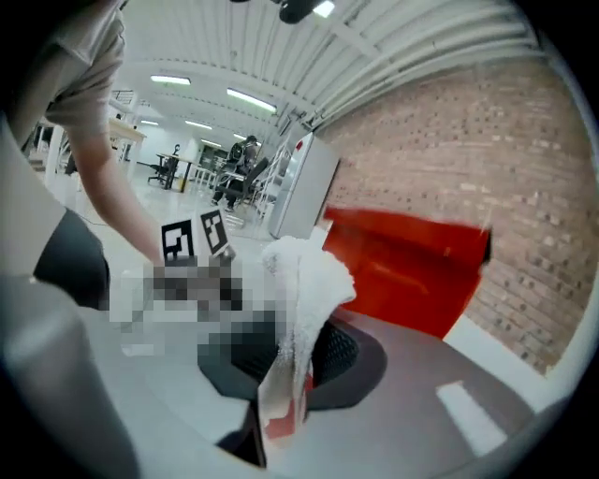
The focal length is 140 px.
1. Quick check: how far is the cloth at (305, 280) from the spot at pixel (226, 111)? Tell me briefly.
I'd say 17.4 feet.
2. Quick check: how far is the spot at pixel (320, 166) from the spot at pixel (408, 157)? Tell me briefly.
I'd say 3.7 feet.
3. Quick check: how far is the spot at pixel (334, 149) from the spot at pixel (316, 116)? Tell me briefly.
I'd say 3.7 feet.
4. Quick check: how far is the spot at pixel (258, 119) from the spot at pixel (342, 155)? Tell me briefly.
I'd say 10.5 feet.
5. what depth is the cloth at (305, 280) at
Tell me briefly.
Maybe 0.3 feet.
